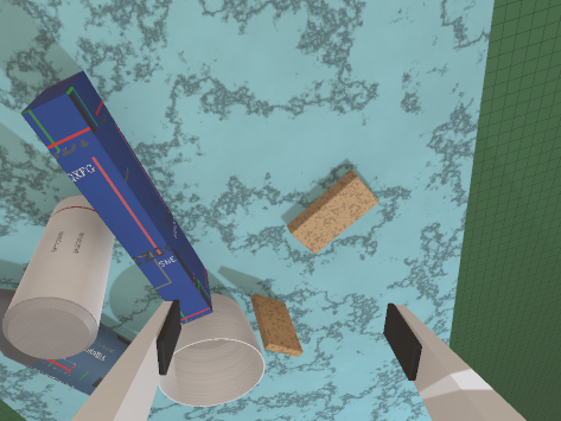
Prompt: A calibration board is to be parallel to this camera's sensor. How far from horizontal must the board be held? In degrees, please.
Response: 34°

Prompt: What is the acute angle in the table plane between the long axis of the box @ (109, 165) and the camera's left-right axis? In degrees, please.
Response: 72°

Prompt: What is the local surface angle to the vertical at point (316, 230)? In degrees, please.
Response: 90°

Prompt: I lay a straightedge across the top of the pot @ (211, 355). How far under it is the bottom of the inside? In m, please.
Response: 0.07 m

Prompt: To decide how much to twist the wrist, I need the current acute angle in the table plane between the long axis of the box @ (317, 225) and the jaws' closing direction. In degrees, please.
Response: 43°

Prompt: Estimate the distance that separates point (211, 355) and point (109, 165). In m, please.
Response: 0.28 m

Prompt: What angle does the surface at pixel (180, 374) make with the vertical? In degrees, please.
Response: 8°

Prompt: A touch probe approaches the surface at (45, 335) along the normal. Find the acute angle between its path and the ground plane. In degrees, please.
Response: 90°

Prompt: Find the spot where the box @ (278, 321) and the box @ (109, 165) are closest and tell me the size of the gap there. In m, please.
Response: 0.07 m

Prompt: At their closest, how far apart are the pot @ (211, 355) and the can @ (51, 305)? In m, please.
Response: 0.10 m

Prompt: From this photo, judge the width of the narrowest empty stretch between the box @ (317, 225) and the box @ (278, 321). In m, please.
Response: 0.08 m

